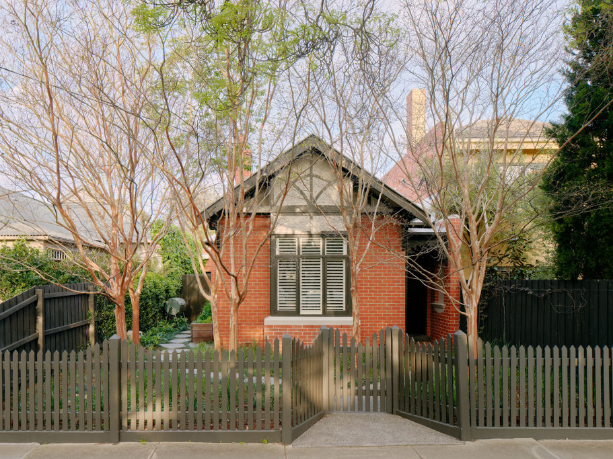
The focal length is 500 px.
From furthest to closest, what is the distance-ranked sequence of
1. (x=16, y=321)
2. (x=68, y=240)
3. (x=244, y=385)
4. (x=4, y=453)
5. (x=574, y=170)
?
1. (x=68, y=240)
2. (x=574, y=170)
3. (x=16, y=321)
4. (x=244, y=385)
5. (x=4, y=453)

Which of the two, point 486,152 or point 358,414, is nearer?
point 358,414

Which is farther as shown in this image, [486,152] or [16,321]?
[486,152]

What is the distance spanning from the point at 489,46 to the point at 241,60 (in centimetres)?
415

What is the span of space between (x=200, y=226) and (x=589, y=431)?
10797 millimetres

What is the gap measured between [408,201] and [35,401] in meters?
7.87

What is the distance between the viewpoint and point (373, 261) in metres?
11.9

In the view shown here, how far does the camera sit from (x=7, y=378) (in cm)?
605

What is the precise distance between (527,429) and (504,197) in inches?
151

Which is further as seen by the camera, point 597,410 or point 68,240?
point 68,240

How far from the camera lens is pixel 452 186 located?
995 centimetres

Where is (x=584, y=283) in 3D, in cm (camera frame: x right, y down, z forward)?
(551, 107, 999)

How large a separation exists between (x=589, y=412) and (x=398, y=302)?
579cm

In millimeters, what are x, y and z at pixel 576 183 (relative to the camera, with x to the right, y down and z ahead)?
(5244, -890, 9779)

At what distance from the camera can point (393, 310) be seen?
11918 millimetres

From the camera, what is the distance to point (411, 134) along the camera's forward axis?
9.25 m

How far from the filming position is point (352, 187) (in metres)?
10.9

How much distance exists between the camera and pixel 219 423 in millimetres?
6174

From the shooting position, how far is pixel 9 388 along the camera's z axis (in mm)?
6079

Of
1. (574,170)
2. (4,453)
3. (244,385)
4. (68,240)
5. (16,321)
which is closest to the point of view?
(4,453)

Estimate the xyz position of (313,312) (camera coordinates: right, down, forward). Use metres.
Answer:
(0.17, 1.95, 11.75)

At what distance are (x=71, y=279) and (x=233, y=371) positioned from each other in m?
7.12

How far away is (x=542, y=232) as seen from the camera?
14.6m
